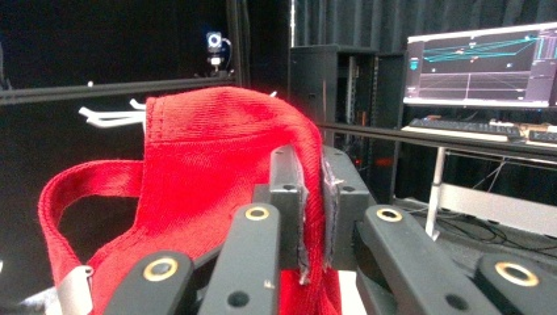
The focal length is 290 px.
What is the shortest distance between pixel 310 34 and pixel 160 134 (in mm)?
2329

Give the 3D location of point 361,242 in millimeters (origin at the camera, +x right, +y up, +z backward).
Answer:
(22, -23, -76)

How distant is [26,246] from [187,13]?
117.6 centimetres

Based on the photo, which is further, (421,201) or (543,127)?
(421,201)

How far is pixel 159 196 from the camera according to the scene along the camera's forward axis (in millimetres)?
165

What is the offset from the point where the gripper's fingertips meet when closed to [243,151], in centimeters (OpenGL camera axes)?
(-2.8, 1.0, -5.0)

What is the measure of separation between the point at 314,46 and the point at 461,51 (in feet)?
2.40

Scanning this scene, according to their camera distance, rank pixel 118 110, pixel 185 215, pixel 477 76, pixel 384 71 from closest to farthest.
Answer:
pixel 185 215
pixel 118 110
pixel 477 76
pixel 384 71

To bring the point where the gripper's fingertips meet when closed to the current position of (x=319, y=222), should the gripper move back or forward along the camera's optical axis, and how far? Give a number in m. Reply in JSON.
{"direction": "back", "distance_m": 0.020}

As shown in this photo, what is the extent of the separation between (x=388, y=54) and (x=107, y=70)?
1493 mm

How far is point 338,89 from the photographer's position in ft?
6.64

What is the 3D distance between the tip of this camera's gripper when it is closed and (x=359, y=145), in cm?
206.7

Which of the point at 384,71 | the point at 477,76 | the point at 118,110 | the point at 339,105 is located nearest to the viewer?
the point at 118,110

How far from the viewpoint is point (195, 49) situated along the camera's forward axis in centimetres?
142.5

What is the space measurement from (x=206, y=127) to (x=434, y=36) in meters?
1.60

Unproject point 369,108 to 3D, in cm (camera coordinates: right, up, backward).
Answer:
(66.9, 35.6, -208.0)

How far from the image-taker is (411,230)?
67 mm

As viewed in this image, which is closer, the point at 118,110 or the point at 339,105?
the point at 118,110

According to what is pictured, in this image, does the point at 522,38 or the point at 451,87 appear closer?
the point at 522,38

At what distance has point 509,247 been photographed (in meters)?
1.64

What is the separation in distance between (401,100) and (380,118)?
1.355 feet

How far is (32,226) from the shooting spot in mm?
1057

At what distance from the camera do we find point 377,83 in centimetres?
199.8

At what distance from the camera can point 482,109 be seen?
139.7 centimetres

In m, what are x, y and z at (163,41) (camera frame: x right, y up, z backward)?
(-0.524, 0.530, -1.300)

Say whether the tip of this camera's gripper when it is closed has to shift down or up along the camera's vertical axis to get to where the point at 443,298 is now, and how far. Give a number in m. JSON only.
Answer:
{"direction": "down", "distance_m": 0.018}

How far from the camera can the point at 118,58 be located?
1.17 metres
